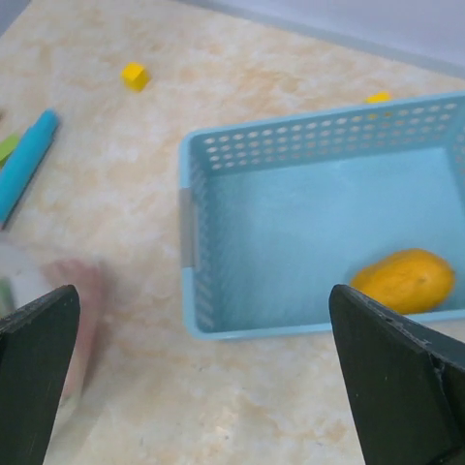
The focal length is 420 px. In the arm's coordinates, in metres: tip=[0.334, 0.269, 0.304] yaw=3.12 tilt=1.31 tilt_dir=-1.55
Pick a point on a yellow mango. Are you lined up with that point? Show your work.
Yellow mango: pixel (407, 281)
Spot straight below the gripper: (255, 380)
Gap right in the picture ≈ 0.137 m
Gap up in the picture ≈ 0.070 m
Picture right, in the arm's axes = (cos(yaw), sin(yaw)) = (cos(3.12), sin(3.12)) = (-1.000, 0.022)
Picture up, in the arm's axes = (-sin(yaw), cos(yaw)) = (-0.022, -1.000)
Move = gap right · picture right + gap up · picture up = 0.137 · (-1.000, 0.022) + 0.070 · (-0.022, -1.000) = (-0.139, -0.067) m
Goal = tip + move = (0.334, 0.269) + (-0.139, -0.067) = (0.195, 0.202) m
Length of the move = √((-0.139)² + (-0.067)²) = 0.154 m
Lined up (within 0.02 m)? 0.154 ≥ 0.02, so no
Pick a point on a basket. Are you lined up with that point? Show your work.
Basket: pixel (319, 191)
Spot straight below the gripper: (255, 380)
Gap right in the picture ≈ 0.081 m
Gap up in the picture ≈ 0.198 m
Picture right, in the arm's axes = (cos(yaw), sin(yaw)) = (cos(3.12), sin(3.12)) = (-1.000, 0.022)
Picture up, in the arm's axes = (-sin(yaw), cos(yaw)) = (-0.022, -1.000)
Move = gap right · picture right + gap up · picture up = 0.081 · (-1.000, 0.022) + 0.198 · (-0.022, -1.000) = (-0.085, -0.196) m
Goal = tip + move = (0.334, 0.269) + (-0.085, -0.196) = (0.249, 0.073) m
Length of the move = √((-0.085)² + (-0.196)²) = 0.214 m
Lined up (within 0.02 m)? 0.214 ≥ 0.02, so no
